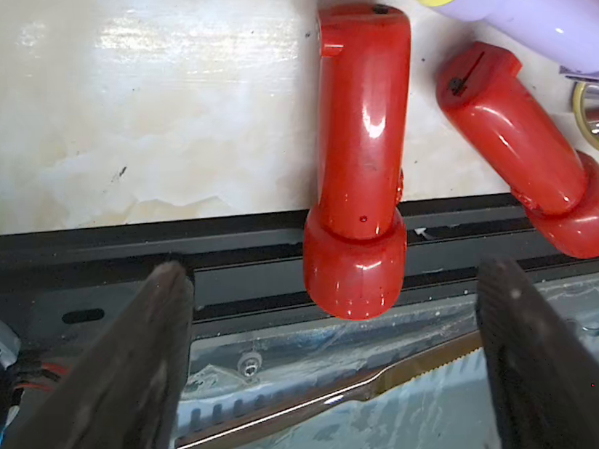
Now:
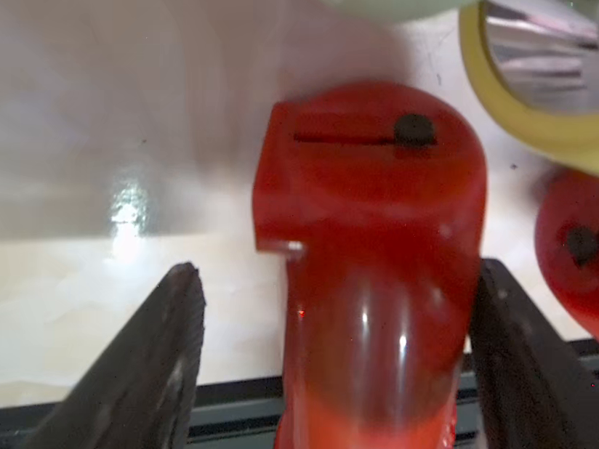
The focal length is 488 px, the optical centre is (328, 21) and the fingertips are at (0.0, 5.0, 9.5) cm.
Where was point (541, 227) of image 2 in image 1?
[438, 85]
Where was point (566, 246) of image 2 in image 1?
[449, 87]
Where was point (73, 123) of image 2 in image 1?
[225, 20]
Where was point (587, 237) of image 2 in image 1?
[458, 81]
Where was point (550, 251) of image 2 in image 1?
[442, 93]
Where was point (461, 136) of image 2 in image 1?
[398, 11]
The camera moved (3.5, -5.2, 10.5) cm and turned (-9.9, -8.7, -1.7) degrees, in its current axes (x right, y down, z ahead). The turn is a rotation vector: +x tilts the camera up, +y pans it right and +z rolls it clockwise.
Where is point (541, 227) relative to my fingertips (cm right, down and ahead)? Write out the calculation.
Same point in image 1: (438, 85)
Lens distortion: small
Corrected for the turn = (438, 85) rotated by (9.9, 8.7, 1.7) degrees = (517, 6)
Disparity in y = 6 - 227 = -221 px
Pixels from centre = 6 - 21 = -15 px
Depth = (focal length * move down - pixels from centre * move ahead) / disparity = (488 * (-5.2) - (-15) * 10.5) / (-221) = (-2537.6 - (-157.5)) / (-221) = -2380.1 / (-221) = 10.8 cm
Right of the camera ≈ 4.7 cm
Down from the camera ≈ 4.3 cm
From the fingertips = (right, down, depth) - fingertips = (4.7, 4.3, 10.8) - (0.0, 5.0, 9.5) = (4.7, -0.7, 1.3) cm
Between the fingers? maybe
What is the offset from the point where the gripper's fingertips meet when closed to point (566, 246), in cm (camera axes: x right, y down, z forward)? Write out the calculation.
Same point in image 1: (449, 87)
Lens distortion: small
Corrected for the turn = (449, 87) rotated by (9.9, 8.7, 1.7) degrees = (529, 8)
Disparity in y = 8 - 246 = -238 px
Pixels from centre = 8 - 21 = -13 px
Depth = (focal length * move down - pixels from centre * move ahead) / disparity = (488 * (-5.2) - (-13) * 10.5) / (-238) = (-2537.6 - (-136.5)) / (-238) = -2401.1 / (-238) = 10.1 cm
Right of the camera ≈ 4.9 cm
Down from the camera ≈ 4.4 cm
From the fingertips = (right, down, depth) - fingertips = (4.9, 4.4, 10.1) - (0.0, 5.0, 9.5) = (4.9, -0.6, 0.6) cm
Between the fingers? maybe
